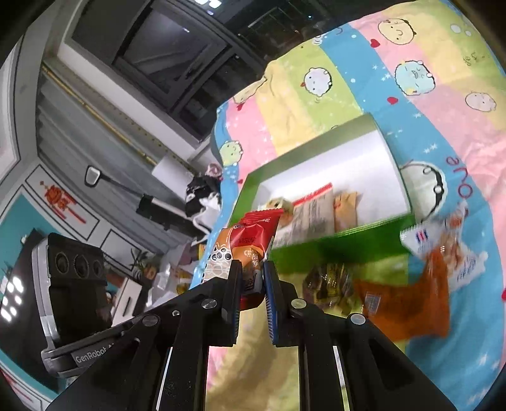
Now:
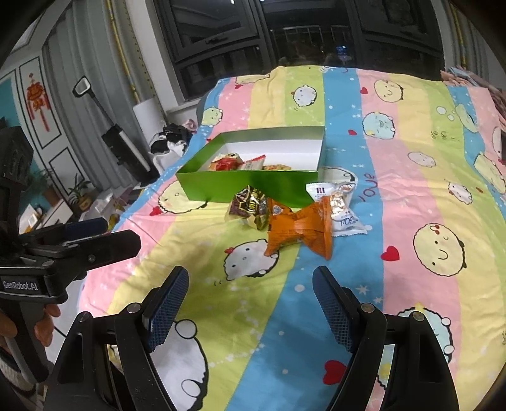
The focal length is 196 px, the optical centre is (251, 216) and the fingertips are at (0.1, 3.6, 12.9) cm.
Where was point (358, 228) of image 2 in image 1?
[476, 269]
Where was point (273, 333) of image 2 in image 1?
out of view
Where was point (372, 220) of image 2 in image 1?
[485, 242]
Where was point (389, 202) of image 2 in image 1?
[492, 197]
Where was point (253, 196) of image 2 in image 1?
[329, 279]
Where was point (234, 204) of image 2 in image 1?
[306, 297]
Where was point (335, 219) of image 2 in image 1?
[452, 278]
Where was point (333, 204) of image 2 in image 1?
[447, 260]
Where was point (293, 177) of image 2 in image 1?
[380, 232]
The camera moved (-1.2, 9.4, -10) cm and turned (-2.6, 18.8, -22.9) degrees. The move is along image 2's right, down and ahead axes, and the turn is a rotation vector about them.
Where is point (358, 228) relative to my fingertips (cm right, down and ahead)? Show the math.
Match in image 1: (476, 269)
Lens distortion: too large to triangulate
Depth ≈ 23.8 cm
Right of the camera ≈ 14.6 cm
Down from the camera ≈ 1.7 cm
Offset = (right, down, depth) - fingertips = (14.6, 1.7, 23.8) - (0.1, 3.6, 12.9) = (14.5, -1.9, 10.9) cm
Between the fingers? no
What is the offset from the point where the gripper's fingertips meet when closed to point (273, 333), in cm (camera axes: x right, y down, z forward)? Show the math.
Match in image 1: out of view, so can't triangulate
Depth ≈ 17.4 cm
Right of the camera ≈ 2.3 cm
Down from the camera ≈ 12.0 cm
Offset = (right, down, depth) - fingertips = (2.3, 12.0, 17.4) - (0.1, 3.6, 12.9) = (2.2, 8.4, 4.5) cm
Between the fingers? no
